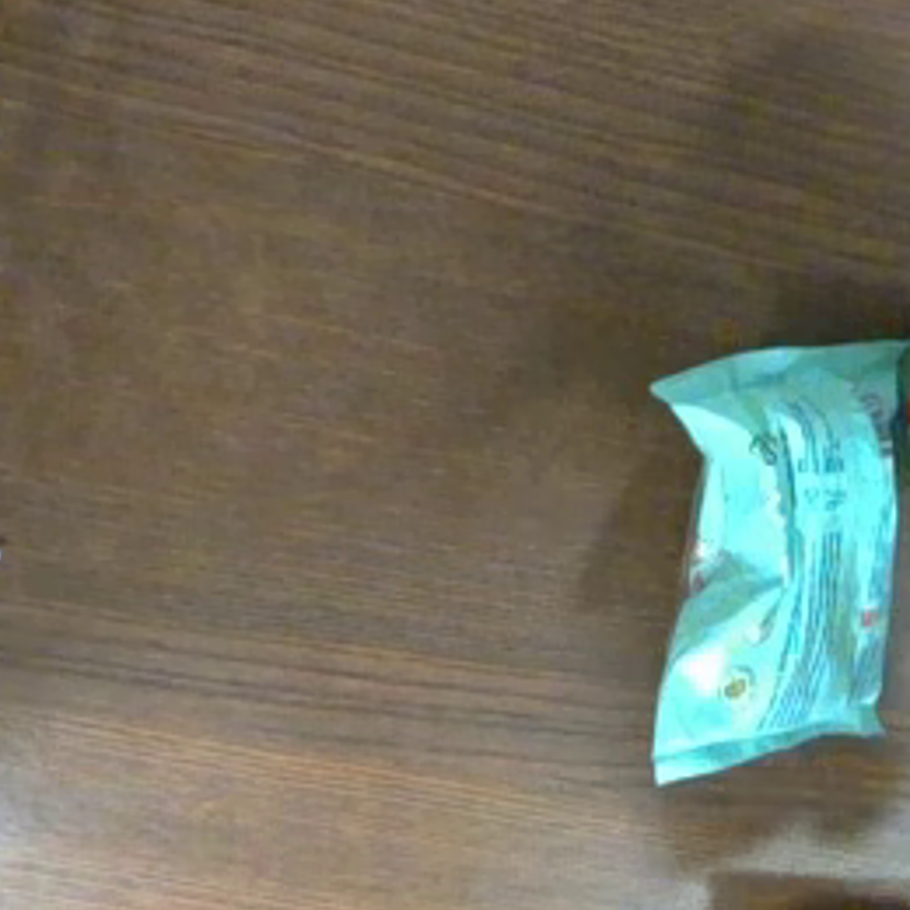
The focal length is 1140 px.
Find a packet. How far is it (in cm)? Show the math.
Location: (782, 411)
Edge pixels: (776, 352), (780, 751)
Apparent span = sqrt((780 - 776)^2 + (751 - 352)^2) = 399 px
Physical span: about 11.3 cm
Distance = focal length * physical span / apparent span = 1140 * 11.3 / 399 = 32.3 cm
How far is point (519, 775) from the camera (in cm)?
36.2
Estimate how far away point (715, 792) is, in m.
0.366
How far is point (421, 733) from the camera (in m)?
0.358
